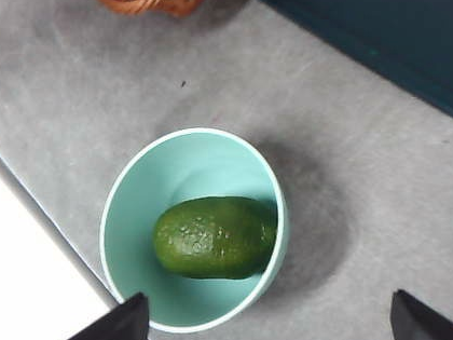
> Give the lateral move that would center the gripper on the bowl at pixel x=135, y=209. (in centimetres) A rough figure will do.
9 cm left
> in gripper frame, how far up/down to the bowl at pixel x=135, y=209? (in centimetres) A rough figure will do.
6 cm down
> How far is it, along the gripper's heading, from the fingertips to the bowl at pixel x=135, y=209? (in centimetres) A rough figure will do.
19 cm
